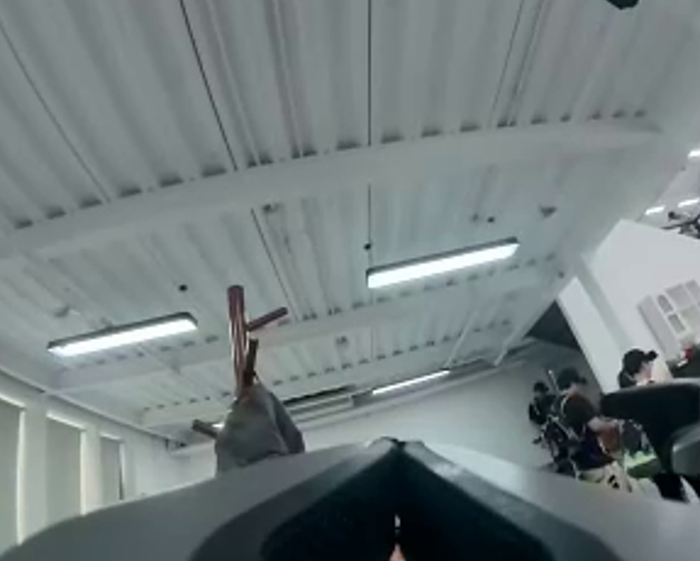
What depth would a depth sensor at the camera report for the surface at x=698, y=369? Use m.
2.2 m

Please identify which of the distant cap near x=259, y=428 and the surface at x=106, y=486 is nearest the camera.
the distant cap near x=259, y=428

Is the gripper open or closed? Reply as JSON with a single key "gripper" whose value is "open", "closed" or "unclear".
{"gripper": "unclear"}

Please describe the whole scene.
The camera looks up at a pale, ribbed ceiling with beams and long, bright light fixtures. A brown wooden stand with short pegs and a grey item hanging on it rises behind a dark and grey shape in the foreground. Several people in dark clothing are on the right, and tall window-like panels line the wall on the left.

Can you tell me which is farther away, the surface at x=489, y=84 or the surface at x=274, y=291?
the surface at x=274, y=291

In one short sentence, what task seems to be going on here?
No clear task can be made out, as the camera is pointing up at the ceiling and nothing is plainly being handled.

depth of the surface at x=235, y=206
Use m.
1.8 m

